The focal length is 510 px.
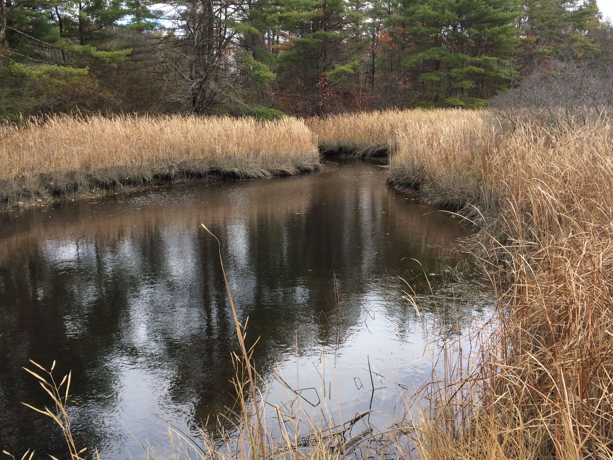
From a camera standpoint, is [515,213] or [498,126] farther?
[498,126]

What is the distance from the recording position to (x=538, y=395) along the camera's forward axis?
2.12 metres

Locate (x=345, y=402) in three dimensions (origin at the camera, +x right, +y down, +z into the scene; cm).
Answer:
(22, 100, 301)

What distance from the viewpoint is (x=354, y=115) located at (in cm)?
1902

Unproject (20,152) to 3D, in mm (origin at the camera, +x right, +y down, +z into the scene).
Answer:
(-5491, -1482, 9611)

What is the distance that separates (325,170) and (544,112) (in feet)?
22.8

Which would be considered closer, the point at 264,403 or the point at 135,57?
the point at 264,403

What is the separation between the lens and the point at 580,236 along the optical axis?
320 centimetres

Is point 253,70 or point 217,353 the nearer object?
point 217,353

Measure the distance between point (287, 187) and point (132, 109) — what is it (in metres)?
11.5

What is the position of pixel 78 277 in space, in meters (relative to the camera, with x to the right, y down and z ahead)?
(-2.52, 0.52, 5.57)

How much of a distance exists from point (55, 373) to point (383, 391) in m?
2.20

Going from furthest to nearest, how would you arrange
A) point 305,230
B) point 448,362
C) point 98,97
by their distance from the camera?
1. point 98,97
2. point 305,230
3. point 448,362

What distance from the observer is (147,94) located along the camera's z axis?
21023 millimetres

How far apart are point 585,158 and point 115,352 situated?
4284mm

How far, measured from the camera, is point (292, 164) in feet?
45.3

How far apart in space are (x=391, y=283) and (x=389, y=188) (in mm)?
6108

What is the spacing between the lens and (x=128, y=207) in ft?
30.8

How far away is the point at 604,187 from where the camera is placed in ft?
13.0

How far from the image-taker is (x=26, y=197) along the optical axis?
9.43 metres

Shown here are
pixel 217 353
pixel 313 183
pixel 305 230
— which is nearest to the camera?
pixel 217 353

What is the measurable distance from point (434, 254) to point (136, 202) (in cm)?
620

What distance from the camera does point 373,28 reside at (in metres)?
28.7
